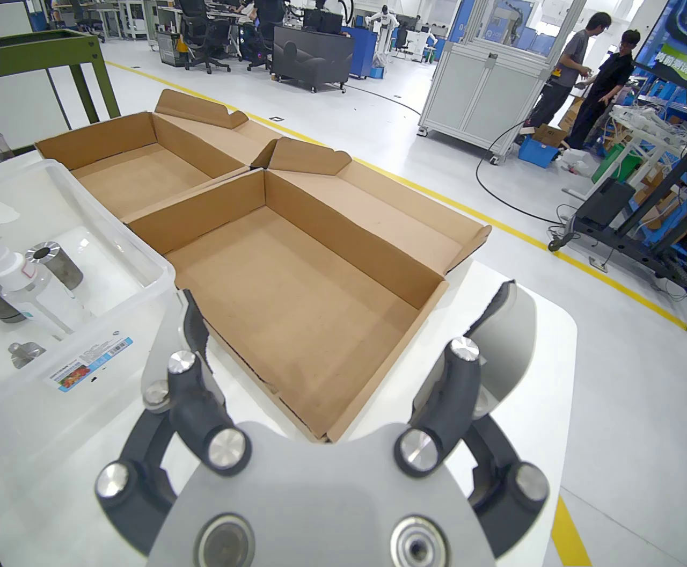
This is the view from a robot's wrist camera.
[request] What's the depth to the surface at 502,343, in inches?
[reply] 3.3 inches.
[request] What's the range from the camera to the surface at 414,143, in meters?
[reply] 2.580 meters.
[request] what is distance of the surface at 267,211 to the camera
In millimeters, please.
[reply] 448 millimeters.
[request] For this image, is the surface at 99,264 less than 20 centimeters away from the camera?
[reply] No.
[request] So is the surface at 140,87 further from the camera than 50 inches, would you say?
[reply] Yes.
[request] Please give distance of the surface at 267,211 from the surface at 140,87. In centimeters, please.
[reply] 348.2 centimeters.
